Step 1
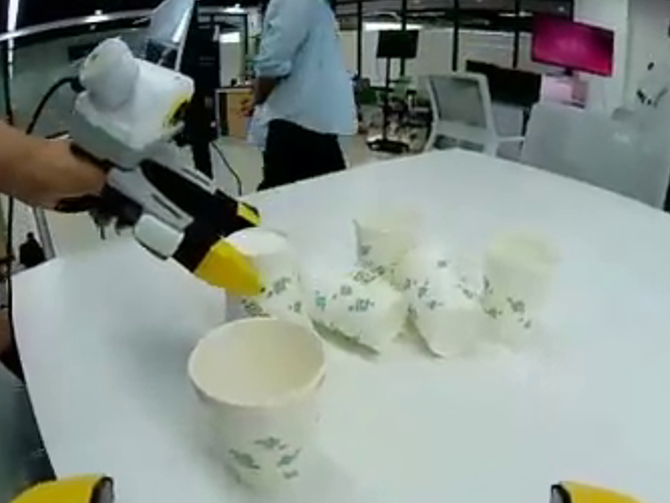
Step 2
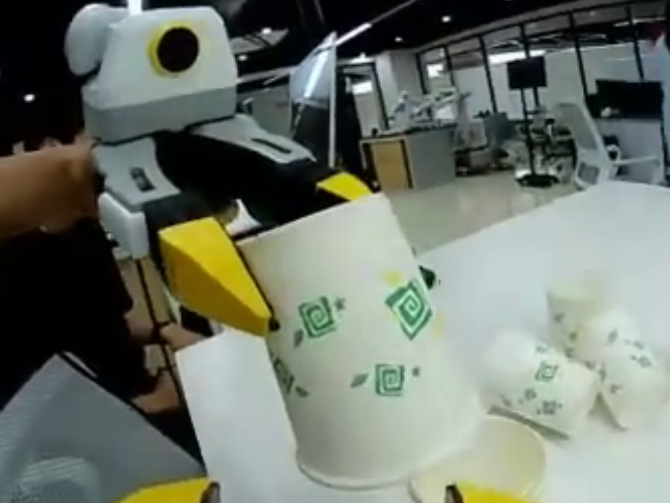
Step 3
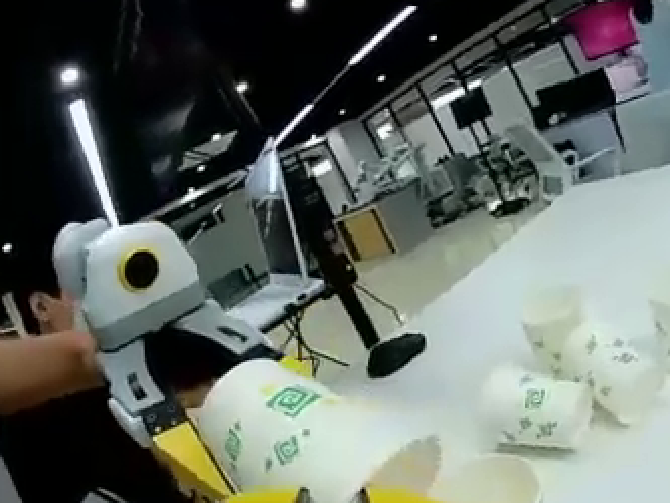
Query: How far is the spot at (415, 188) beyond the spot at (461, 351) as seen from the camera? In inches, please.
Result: 191.7
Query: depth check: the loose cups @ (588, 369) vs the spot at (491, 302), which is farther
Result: spot at (491, 302)
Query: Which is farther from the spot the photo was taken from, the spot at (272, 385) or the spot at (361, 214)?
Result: spot at (361, 214)
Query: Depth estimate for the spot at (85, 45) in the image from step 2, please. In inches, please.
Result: 6.8
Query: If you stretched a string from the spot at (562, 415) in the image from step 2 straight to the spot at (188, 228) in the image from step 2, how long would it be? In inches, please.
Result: 11.4
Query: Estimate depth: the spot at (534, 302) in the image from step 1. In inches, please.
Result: 13.9
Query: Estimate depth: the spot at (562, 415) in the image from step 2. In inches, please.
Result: 10.7
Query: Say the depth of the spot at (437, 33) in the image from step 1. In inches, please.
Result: 209.8
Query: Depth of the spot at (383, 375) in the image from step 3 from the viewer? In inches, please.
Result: 24.1
